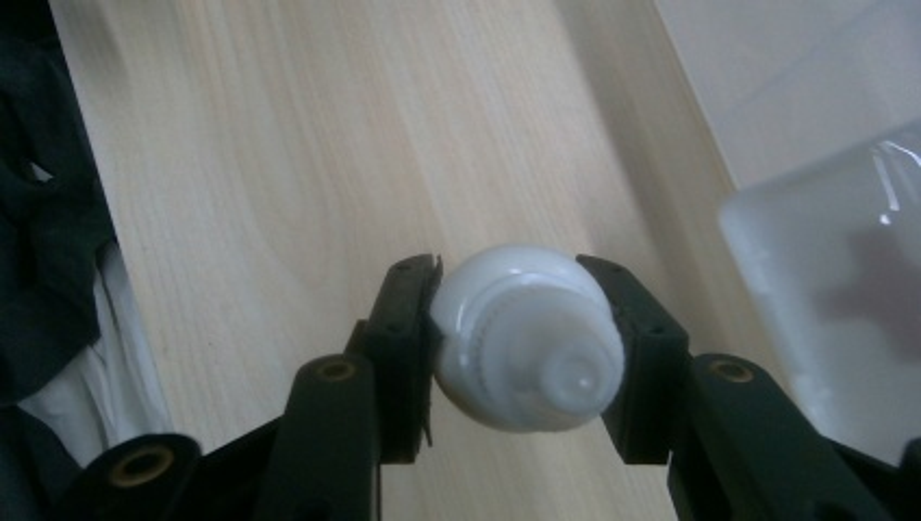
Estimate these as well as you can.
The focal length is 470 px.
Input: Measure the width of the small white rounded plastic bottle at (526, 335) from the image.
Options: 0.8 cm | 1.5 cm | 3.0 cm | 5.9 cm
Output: 3.0 cm
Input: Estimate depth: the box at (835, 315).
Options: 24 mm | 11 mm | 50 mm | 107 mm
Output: 107 mm
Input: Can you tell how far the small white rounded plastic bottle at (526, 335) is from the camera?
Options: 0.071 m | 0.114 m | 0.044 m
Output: 0.071 m
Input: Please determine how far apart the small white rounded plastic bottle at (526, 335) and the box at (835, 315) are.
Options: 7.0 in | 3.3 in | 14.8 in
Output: 3.3 in
